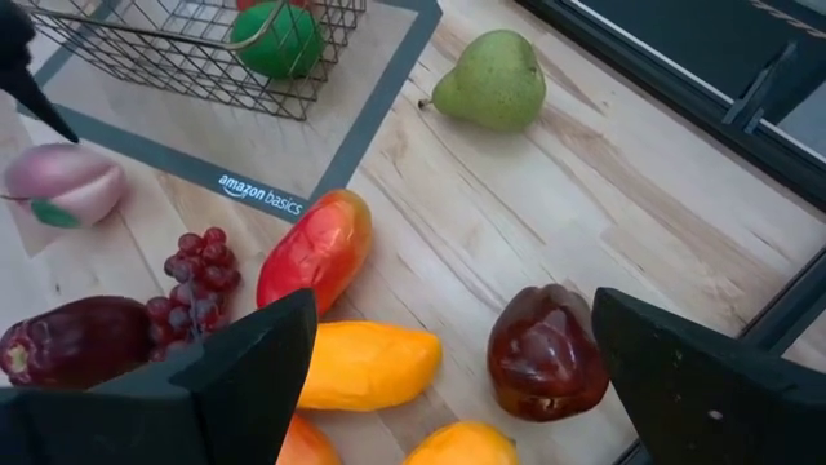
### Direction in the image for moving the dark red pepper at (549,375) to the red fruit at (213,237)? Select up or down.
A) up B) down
A)

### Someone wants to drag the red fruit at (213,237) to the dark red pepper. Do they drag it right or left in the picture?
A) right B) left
A)

